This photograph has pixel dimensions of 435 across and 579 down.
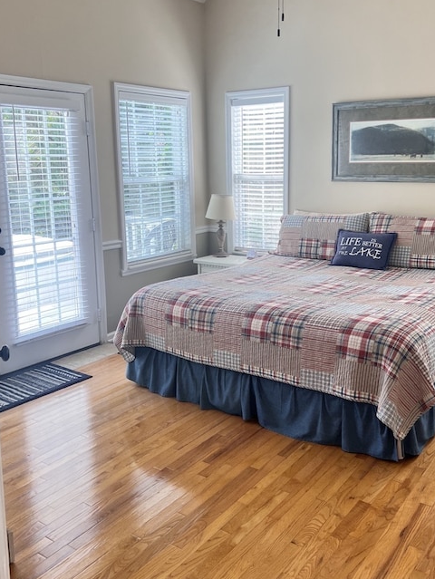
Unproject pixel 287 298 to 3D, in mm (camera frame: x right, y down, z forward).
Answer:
(426, 54, 3393)

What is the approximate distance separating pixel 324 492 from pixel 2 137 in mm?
3055

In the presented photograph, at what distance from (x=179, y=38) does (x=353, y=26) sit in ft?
5.36

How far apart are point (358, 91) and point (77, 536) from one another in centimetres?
398

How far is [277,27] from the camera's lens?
497 cm

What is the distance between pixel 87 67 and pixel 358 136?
231 centimetres

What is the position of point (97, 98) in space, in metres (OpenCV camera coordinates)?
(-0.97, -1.55, 4.51)

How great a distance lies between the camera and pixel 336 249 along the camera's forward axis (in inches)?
176

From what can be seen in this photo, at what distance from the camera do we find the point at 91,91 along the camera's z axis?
4.43 metres

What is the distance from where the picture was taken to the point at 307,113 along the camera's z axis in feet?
16.4

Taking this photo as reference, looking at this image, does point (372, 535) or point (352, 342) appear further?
point (352, 342)

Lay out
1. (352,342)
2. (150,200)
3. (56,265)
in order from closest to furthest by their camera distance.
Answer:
(352,342)
(56,265)
(150,200)

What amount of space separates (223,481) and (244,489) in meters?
0.12

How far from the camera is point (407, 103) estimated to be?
4.44 meters

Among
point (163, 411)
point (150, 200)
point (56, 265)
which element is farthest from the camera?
point (150, 200)

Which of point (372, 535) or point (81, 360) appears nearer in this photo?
point (372, 535)

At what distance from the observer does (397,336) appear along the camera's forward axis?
2762mm

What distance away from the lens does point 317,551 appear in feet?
7.35

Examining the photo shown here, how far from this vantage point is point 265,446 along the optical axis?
10.1ft

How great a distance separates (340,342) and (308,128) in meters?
2.78

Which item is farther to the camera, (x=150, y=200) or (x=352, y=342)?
(x=150, y=200)

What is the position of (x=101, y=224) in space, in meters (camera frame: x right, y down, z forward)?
(-0.96, -0.55, 4.70)

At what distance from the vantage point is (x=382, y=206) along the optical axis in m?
4.78
